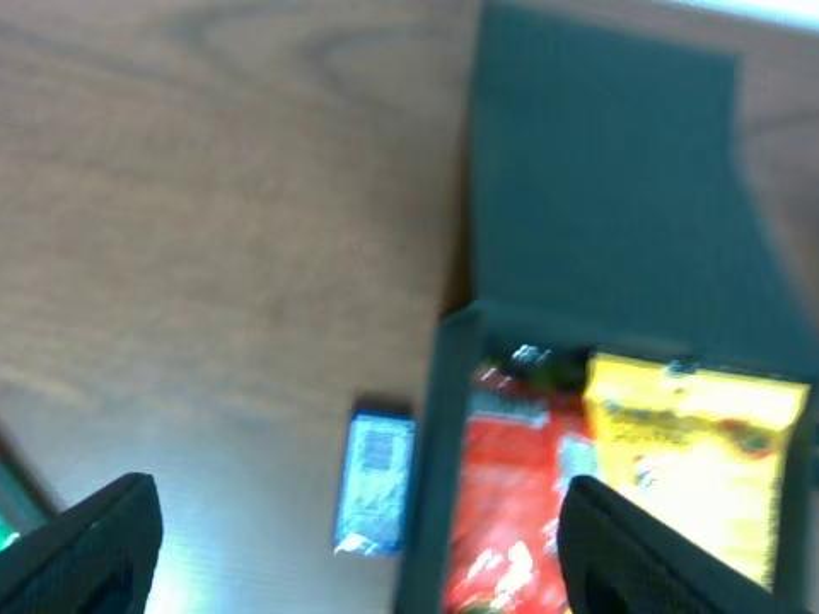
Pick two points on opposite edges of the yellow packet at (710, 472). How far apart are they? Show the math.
Real span ≈ 10.0 cm
Endpoints: (598, 451), (778, 485)
Apparent span = √((778 − 598)² + (485 − 451)²) = 183 px
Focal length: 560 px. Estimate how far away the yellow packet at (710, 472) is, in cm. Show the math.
Depth = focal length × real span / apparent span = 560 × 10.0 / 183 = 30.6 cm
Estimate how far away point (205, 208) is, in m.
0.356
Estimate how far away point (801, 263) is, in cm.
39.8
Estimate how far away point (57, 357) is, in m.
0.333
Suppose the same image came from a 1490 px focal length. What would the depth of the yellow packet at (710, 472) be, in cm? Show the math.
Depth = focal length × real span / apparent span = 1490 × 10.0 / 183 = 81.4 cm
